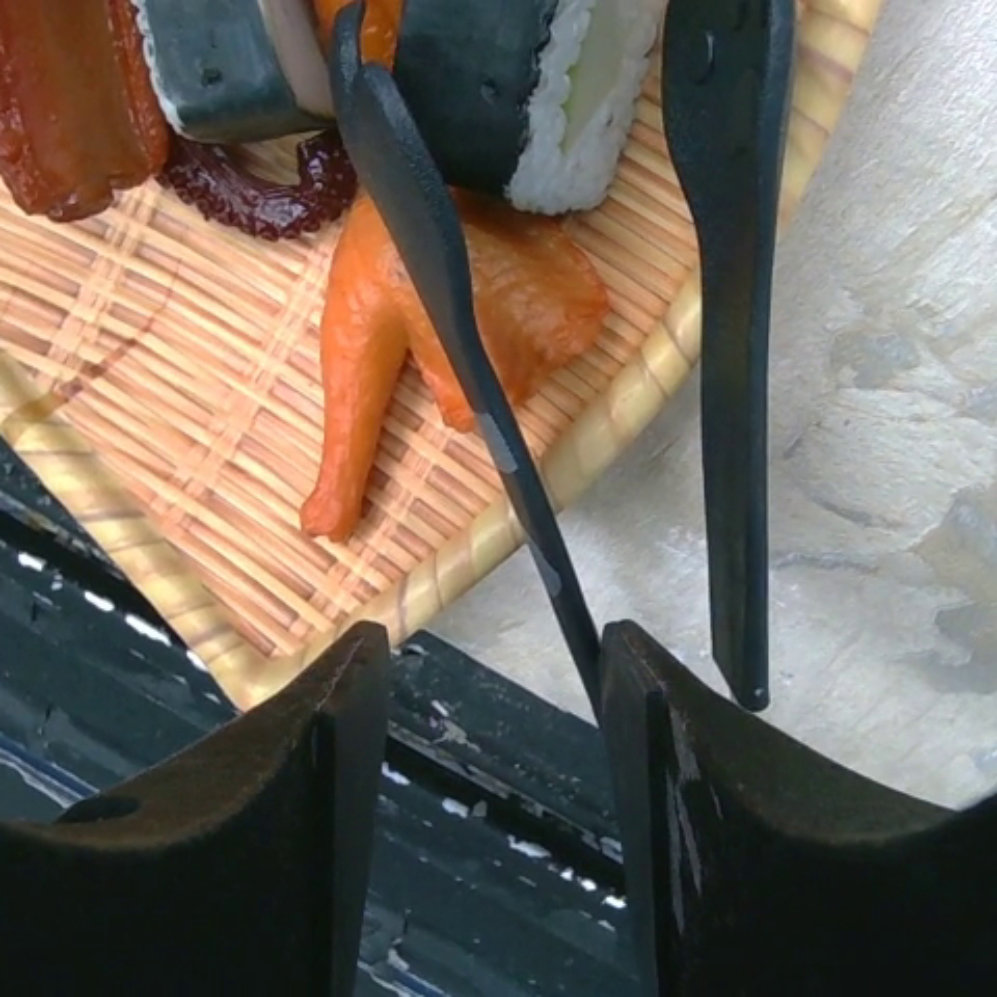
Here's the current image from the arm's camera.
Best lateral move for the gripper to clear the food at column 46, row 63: right.
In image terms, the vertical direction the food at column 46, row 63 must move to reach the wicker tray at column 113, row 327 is down.
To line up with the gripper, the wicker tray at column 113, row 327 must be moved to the right in this image.
